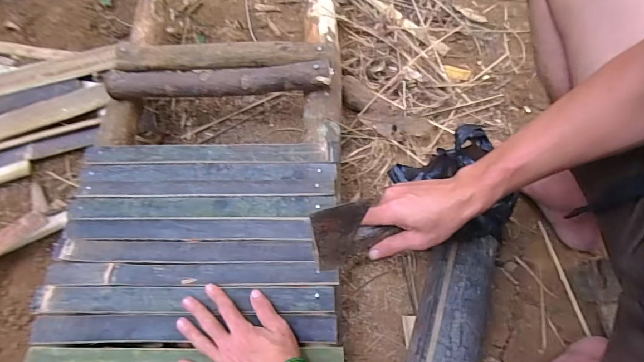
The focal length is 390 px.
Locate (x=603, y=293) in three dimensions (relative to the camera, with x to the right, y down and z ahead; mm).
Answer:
(404, 162, 553)

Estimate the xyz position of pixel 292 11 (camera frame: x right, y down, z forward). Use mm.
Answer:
(-72, -409, 934)

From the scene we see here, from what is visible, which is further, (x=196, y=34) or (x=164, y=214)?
(x=196, y=34)

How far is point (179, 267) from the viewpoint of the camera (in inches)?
21.32

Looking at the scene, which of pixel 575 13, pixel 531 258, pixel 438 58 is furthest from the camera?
pixel 438 58

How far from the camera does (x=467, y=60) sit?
83.2 cm

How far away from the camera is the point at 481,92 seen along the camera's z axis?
78.9 cm

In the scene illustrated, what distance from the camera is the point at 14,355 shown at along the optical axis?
0.588m

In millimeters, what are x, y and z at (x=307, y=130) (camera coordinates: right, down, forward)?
(-24, -86, 648)

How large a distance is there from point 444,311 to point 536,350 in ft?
0.627

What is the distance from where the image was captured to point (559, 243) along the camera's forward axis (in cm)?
64.1

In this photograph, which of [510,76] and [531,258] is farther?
[510,76]

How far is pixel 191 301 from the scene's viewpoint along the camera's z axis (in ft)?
1.669

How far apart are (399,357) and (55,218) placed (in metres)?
0.626

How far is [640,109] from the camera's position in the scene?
13.73 inches

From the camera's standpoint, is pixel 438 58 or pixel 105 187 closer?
pixel 105 187

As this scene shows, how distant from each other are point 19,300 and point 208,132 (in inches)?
16.50

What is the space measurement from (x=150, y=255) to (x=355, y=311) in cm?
32.0

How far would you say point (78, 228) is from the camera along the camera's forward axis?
1.885 ft

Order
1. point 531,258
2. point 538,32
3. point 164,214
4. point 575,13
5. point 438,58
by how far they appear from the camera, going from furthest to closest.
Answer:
point 438,58 → point 531,258 → point 164,214 → point 538,32 → point 575,13

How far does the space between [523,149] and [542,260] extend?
0.327 metres

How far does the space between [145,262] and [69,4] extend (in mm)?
779

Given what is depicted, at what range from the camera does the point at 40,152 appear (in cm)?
74.1
